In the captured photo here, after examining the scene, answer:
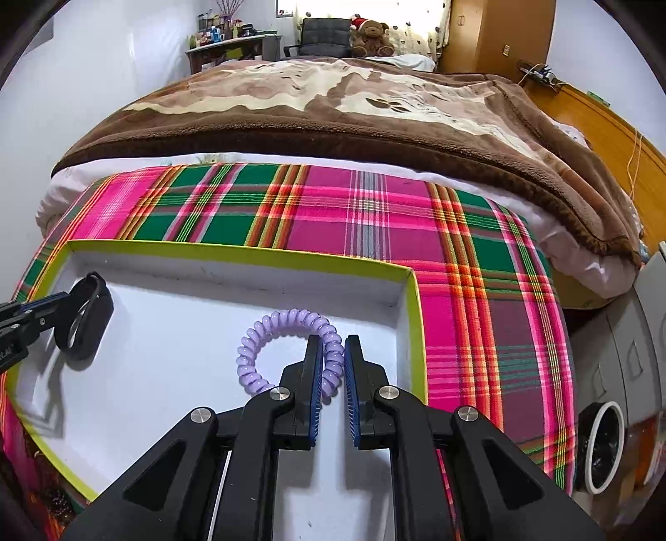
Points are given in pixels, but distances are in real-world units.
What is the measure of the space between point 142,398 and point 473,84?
1.679 metres

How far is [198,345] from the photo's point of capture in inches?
4.96

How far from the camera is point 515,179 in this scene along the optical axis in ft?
0.971

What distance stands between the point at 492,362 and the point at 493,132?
30.12 inches

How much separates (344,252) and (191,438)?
14.3 cm

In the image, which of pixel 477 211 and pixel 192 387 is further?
pixel 477 211

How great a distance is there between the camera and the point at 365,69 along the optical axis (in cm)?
102.2

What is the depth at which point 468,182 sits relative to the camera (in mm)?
310

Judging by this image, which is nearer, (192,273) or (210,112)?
(192,273)

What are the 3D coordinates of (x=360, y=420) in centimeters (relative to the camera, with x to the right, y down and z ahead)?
(0.8, 4.0, 6.4)

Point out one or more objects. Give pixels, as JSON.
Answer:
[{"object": "bed", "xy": [333, 108]}]

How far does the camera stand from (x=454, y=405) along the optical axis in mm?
113

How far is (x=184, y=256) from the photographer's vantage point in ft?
0.438

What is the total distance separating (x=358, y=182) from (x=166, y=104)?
0.711 meters

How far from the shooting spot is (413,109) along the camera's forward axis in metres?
0.605

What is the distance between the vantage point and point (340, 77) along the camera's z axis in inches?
31.52

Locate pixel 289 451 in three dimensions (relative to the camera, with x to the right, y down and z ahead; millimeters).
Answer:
(-19, 80, 98)

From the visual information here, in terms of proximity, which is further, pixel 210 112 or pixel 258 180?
pixel 210 112
